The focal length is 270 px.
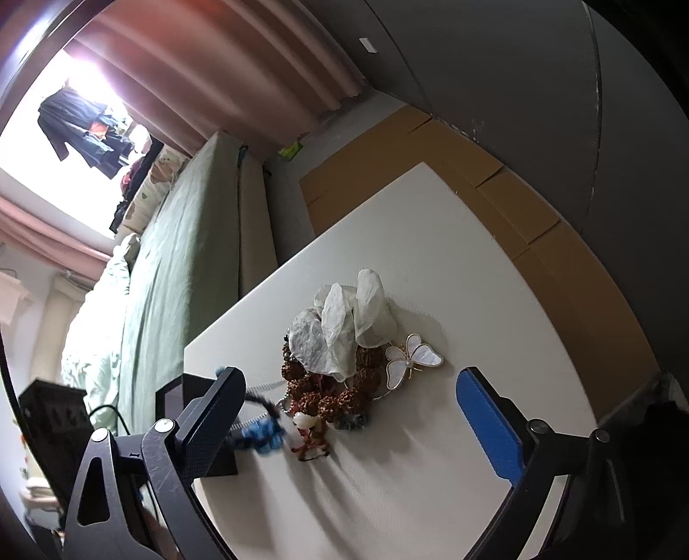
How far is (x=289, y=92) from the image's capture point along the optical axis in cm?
106.2

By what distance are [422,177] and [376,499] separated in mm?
267

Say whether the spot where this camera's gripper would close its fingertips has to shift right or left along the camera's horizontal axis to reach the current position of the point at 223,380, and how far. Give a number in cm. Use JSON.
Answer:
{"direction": "left", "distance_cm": 4.9}

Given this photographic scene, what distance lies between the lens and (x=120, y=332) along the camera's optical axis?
2.872 ft

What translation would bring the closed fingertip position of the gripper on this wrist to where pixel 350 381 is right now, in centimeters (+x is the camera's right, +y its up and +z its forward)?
(0.0, -2.0, 4.3)

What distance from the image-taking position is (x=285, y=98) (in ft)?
3.518

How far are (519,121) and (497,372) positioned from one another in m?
0.610

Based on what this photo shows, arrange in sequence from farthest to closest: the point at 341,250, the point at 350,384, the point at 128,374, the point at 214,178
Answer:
the point at 214,178 > the point at 128,374 > the point at 341,250 > the point at 350,384

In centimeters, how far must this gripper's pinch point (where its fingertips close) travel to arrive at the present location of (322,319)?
6.3

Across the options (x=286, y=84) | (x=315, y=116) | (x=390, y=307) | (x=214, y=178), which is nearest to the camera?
(x=390, y=307)

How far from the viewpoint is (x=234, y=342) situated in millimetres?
297

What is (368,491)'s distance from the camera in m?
0.152

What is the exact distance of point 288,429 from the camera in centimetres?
21.1

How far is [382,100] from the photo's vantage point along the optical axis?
3.704 feet

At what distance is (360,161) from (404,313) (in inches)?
39.33

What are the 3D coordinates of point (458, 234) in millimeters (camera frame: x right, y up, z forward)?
(82, 46, 182)

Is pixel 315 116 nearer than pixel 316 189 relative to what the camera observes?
No

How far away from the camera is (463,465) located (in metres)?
0.127

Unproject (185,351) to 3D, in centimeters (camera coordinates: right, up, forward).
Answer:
(-26.6, -9.0, 37.0)

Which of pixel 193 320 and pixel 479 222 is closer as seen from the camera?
pixel 479 222

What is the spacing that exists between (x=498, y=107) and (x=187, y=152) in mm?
1555

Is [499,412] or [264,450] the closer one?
[499,412]

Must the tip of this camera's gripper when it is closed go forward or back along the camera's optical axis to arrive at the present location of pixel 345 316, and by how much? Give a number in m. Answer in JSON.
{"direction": "forward", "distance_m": 0.040}

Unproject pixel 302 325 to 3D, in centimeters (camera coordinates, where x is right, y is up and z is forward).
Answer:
(-3.5, -2.2, 20.1)

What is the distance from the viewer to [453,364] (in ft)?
0.512

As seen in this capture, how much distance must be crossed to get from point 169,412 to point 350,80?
5.261 feet

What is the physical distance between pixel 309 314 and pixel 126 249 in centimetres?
172.9
